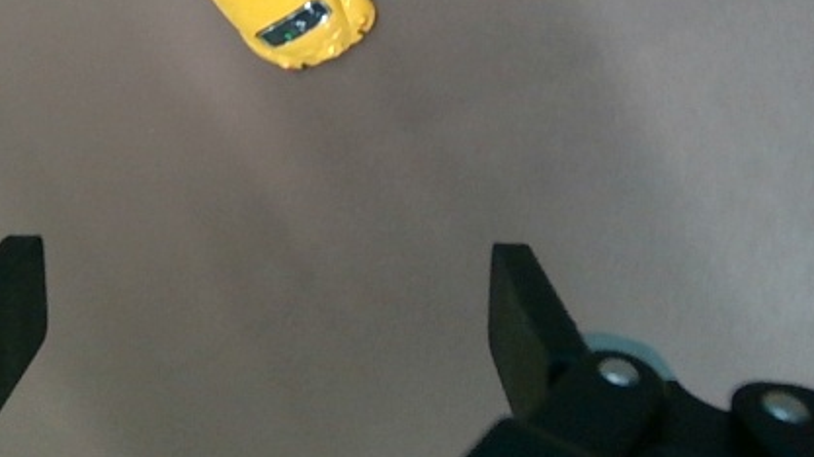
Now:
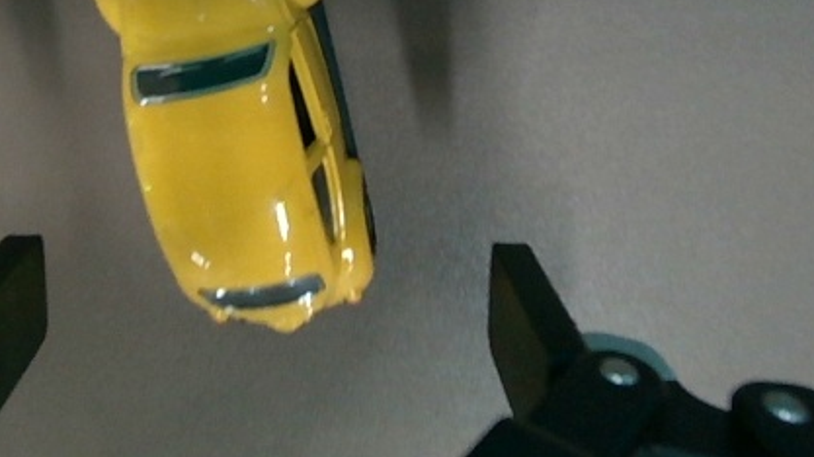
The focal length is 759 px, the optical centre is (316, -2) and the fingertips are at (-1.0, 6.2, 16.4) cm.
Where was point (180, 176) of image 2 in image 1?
out of view
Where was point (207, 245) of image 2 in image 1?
out of view
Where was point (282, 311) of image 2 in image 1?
[316, 36]
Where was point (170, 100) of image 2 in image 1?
out of view
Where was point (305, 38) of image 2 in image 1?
out of view
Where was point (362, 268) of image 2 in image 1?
[361, 2]
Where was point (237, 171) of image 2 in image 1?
out of view
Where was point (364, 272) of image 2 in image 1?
[364, 5]
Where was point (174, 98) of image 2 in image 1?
out of view
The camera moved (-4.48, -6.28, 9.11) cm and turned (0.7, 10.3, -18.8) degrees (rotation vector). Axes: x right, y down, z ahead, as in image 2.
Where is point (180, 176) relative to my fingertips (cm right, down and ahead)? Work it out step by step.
Same point in image 1: out of view, so can't triangulate
Estimated depth ≈ 15.5 cm
Right of the camera = (x − centre x) × depth ÷ focal length = (180 − 316) × 15.5 ÷ 759 = -2.8 cm
Down from the camera = (y − centre y) × depth ÷ focal length = (176 − (-2)) × 15.5 ÷ 759 = 3.6 cm
From the fingertips = (right, down, depth) − fingertips = (-2.8, 3.6, 15.5) − (-1.0, 6.2, 16.4) = (-1.8, -2.6, -0.9) cm
Is that point where the fingertips would close? no
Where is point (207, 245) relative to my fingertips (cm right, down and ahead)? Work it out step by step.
Same point in image 1: out of view, so can't triangulate
Estimated depth ≈ 15.7 cm
Right of the camera = (x − centre x) × depth ÷ focal length = (207 − 316) × 15.7 ÷ 759 = -2.3 cm
Down from the camera = (y − centre y) × depth ÷ focal length = (245 − (-2)) × 15.7 ÷ 759 = 5.1 cm
From the fingertips = (right, down, depth) − fingertips = (-2.3, 5.1, 15.7) − (-1.0, 6.2, 16.4) = (-1.3, -1.1, -0.7) cm
Is that point where the fingertips would close? maybe
